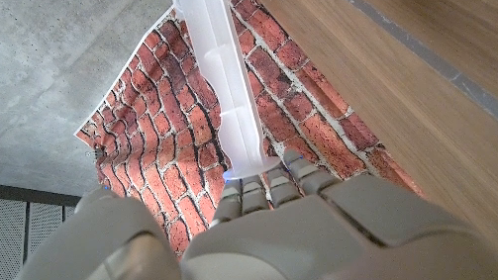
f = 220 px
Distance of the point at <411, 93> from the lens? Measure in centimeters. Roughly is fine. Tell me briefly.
I'd estimate 33 cm.

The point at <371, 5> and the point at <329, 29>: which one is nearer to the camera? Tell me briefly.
Going with the point at <371, 5>.

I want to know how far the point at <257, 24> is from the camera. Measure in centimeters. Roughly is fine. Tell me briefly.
Estimated at 76 cm.

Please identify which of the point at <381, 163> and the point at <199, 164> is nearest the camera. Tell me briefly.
The point at <381, 163> is closer.

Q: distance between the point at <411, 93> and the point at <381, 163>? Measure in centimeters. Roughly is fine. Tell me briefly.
Around 21 cm, point to point.

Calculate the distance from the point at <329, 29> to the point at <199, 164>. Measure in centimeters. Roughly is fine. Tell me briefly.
I'd say 42 cm.

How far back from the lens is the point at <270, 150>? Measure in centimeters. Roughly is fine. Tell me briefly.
The camera is 57 cm from the point at <270, 150>.

